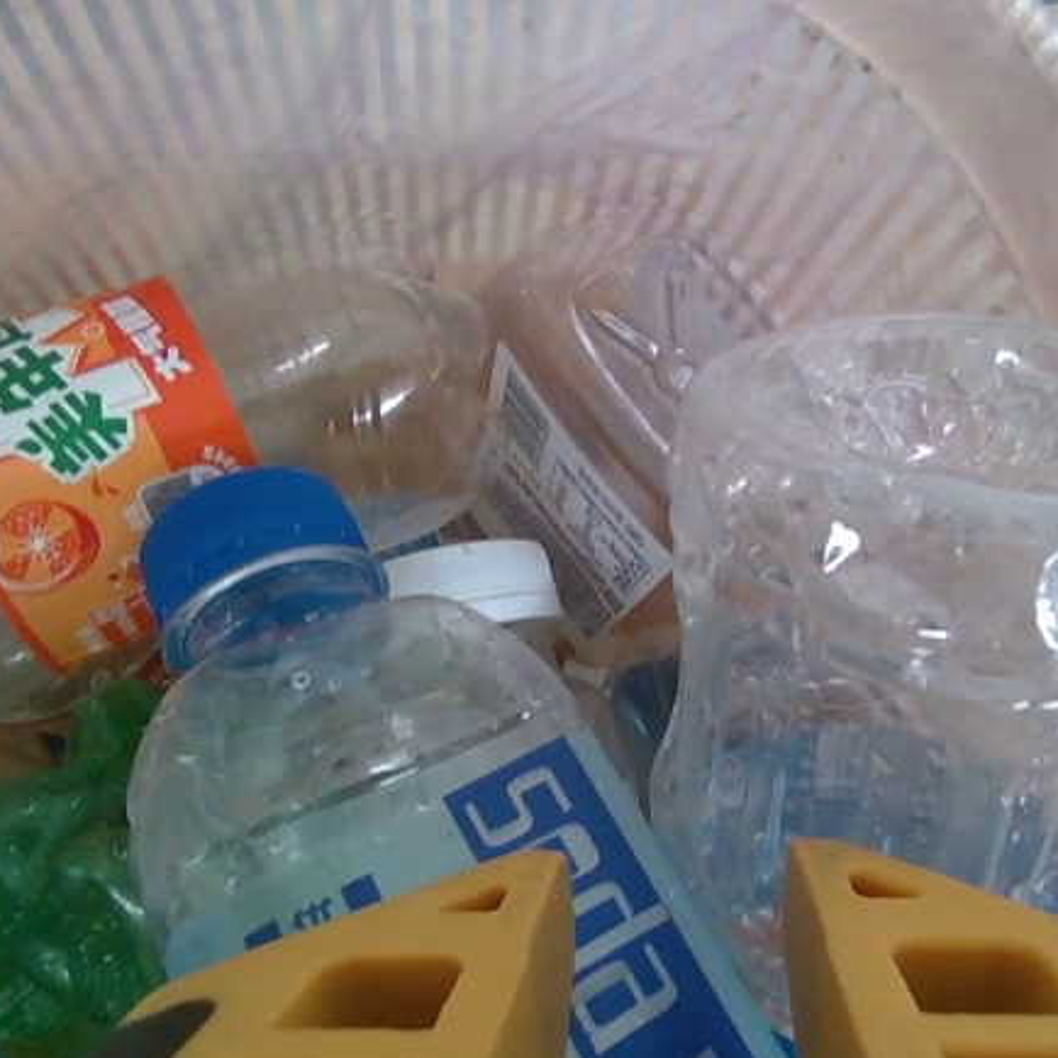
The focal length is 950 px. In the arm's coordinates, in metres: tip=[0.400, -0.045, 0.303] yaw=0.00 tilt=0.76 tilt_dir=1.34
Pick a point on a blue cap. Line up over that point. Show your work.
Blue cap: pixel (247, 518)
Where the gripper would land: (510, 828)
Offset right in the picture ≈ -0.055 m
Offset up in the picture ≈ 0.048 m
Picture right, in the arm's axes = (cos(yaw), sin(yaw)) = (cos(0.00), sin(0.00)) = (1.000, 0.000)
Picture up, in the arm's axes = (-sin(yaw), cos(yaw)) = (0.000, 1.000)
Move = offset right * picture right + offset up * picture up = -0.055 * (1.000, 0.000) + 0.048 * (0.000, 1.000) = (-0.055, 0.048) m
New position = tip + move = (0.400, -0.045) + (-0.055, 0.048) = (0.345, 0.003) m
Distance to move = sqrt((-0.055)^2 + 0.048^2) = 0.073 m
Already lined up (within 0.02 m)? 0.073 >= 0.02, so no
